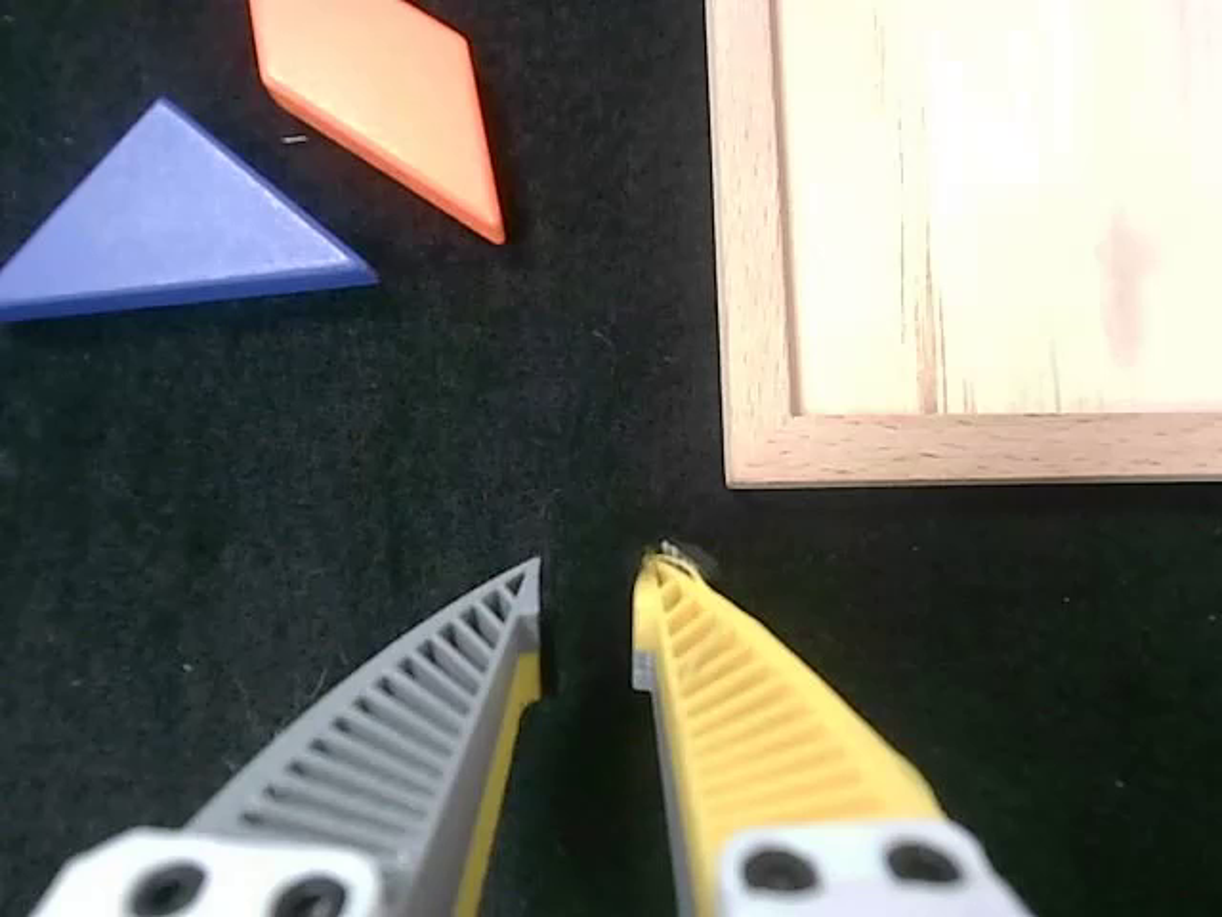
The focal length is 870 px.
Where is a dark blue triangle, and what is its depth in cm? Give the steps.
Location: (172, 224)
Edges: (169, 103), (188, 303)
Span in the image = sqrt((188 - 169)**2 + (303 - 103)**2) = 201 px
Physical span ~ 3.2 cm
Depth = focal length * physical span / span in the image = 870 * 3.2 / 201 = 13.9 cm
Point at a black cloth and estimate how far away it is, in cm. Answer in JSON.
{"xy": [249, 488], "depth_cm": 14.2}
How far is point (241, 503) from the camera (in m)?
0.142
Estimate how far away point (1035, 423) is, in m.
0.135
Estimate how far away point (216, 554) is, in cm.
14.1
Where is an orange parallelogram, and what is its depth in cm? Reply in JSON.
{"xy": [371, 71], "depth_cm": 14.1}
